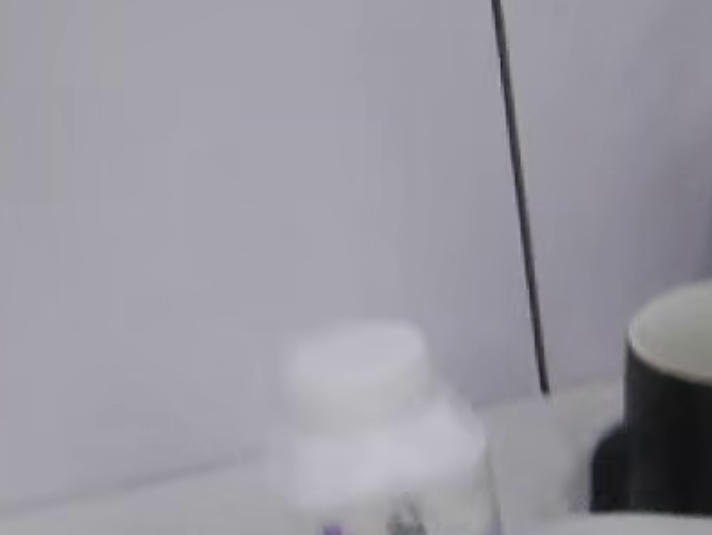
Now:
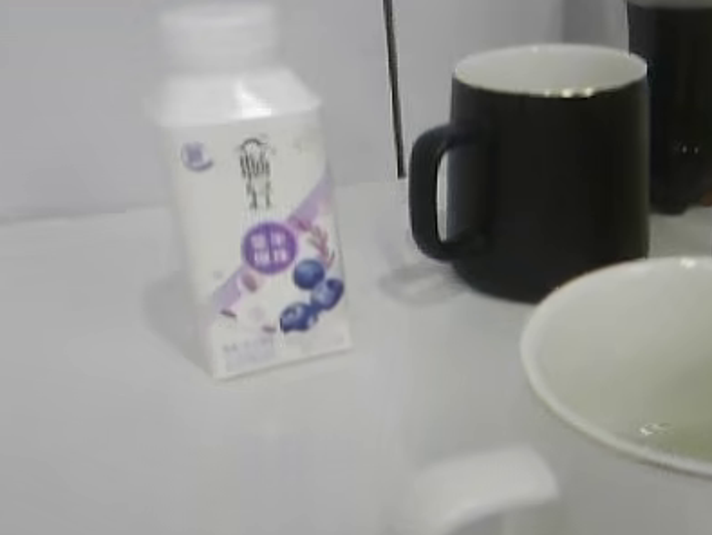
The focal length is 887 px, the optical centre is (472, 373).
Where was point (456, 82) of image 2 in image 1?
[633, 357]
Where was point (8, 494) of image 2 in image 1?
out of view
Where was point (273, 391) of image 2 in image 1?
out of view
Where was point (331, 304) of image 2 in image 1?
out of view
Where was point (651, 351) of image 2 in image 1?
out of view
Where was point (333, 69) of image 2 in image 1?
[464, 290]
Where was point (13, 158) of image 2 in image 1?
[123, 419]
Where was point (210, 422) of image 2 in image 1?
out of view
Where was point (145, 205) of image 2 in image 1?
[264, 452]
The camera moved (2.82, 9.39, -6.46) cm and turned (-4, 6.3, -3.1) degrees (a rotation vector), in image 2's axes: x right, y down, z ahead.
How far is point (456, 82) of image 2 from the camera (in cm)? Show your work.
Same point in image 1: (633, 357)
Lens distortion: small
Without the rotation = (633, 357) rotated by (4, -6.3, 3.1) degrees = (537, 302)
Disparity in y = 302 − 82 = 220 px
Pixels from centre = 302 − 373 = -71 px
Depth = (focal length × move down − pixels from centre × move ahead) ÷ disparity = (887 × 9.39 − (-71) × (-6.46)) ÷ 220 = (8328.93 − 458.66) ÷ 220 = 7870.27 ÷ 220 = 35.8 cm
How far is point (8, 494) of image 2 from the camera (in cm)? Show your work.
Same point in image 1: out of view, so can't triangulate
Depth ≈ 27.6 cm
